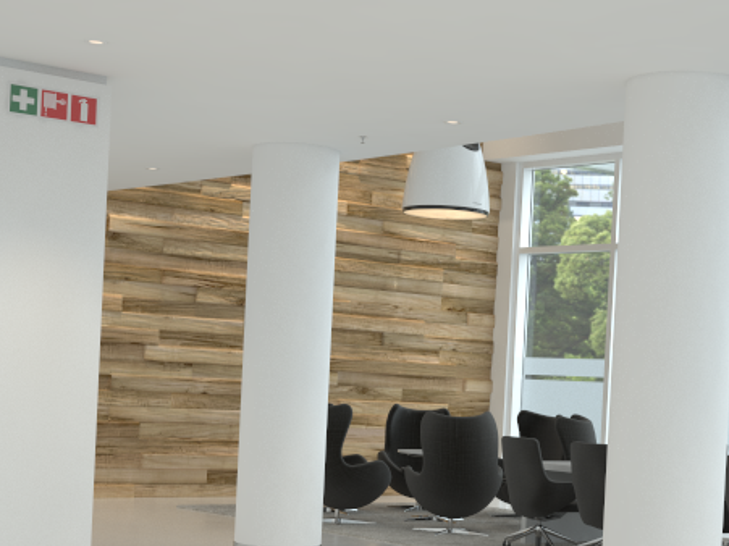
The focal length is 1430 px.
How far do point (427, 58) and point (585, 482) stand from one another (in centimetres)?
455

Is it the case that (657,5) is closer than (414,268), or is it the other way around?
(657,5)

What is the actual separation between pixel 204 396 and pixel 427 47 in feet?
29.9

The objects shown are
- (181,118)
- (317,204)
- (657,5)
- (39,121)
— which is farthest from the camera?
(317,204)

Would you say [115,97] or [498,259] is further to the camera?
[498,259]

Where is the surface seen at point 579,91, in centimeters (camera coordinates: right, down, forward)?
(125, -105, 840)

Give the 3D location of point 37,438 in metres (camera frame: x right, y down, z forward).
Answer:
(-1.90, 0.97, 8.42)

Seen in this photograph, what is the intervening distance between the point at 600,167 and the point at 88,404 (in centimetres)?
1044

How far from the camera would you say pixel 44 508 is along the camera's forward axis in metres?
8.43

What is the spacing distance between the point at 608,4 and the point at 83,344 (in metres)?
3.82

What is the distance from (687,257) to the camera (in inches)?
301

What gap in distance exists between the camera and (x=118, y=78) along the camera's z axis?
8.83 meters

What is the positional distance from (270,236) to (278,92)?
196cm

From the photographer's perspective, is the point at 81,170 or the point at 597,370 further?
the point at 597,370

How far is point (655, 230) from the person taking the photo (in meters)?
7.72

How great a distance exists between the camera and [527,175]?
60.8ft

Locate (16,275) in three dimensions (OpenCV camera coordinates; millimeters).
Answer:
(-1995, 23, 8399)

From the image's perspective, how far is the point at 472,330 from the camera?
60.1ft

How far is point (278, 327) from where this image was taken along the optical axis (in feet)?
35.0

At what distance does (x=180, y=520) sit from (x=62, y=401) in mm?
4914

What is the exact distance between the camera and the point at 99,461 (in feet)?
50.2

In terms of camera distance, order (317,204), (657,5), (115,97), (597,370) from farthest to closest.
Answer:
(597,370) > (317,204) > (115,97) > (657,5)

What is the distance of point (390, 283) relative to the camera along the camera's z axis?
57.7ft
